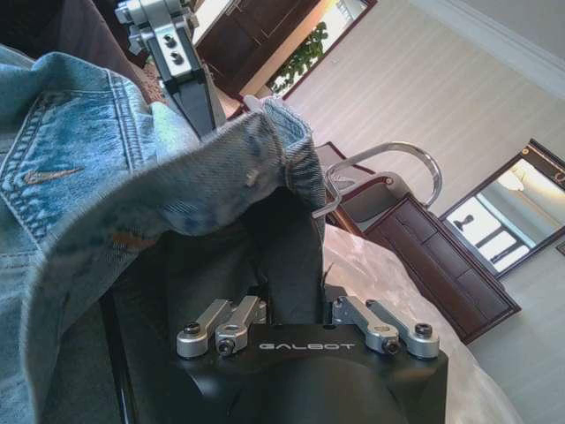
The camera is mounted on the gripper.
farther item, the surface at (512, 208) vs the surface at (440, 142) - the surface at (440, 142)
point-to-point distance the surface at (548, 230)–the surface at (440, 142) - 1.2 m
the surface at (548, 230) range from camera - 2.7 m
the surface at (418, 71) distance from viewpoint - 3.6 m
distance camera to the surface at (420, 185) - 3.3 m
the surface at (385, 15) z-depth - 3.9 m
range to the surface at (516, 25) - 3.0 m
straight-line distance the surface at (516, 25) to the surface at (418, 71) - 0.9 m
